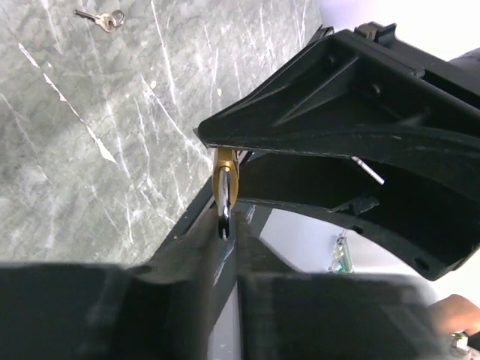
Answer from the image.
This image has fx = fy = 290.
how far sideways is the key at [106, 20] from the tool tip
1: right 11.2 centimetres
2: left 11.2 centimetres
2

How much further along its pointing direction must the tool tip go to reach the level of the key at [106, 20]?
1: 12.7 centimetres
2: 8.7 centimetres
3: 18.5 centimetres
3

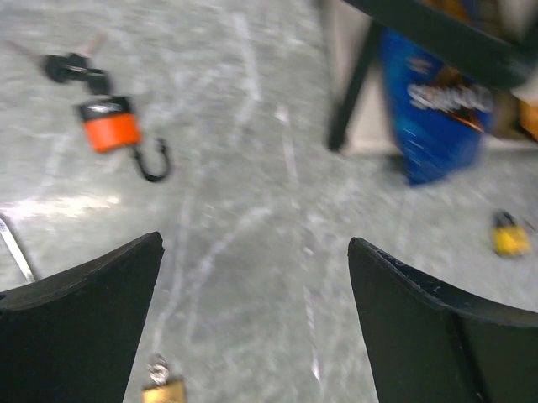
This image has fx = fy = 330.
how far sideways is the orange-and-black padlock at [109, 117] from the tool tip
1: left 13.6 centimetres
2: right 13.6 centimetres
1

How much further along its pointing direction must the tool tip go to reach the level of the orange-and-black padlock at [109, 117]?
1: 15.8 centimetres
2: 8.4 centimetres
1

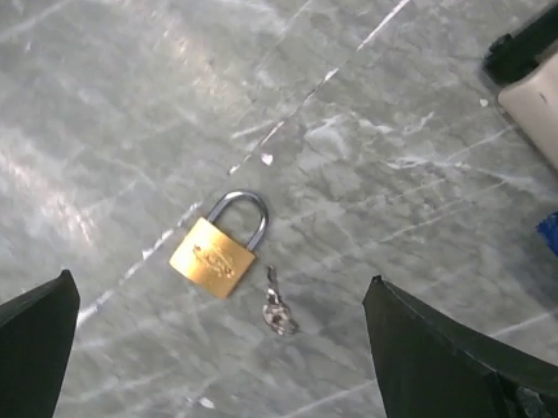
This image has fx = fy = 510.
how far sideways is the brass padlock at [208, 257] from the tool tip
left 1.1 centimetres

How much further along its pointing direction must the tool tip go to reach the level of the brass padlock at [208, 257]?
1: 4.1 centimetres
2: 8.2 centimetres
2

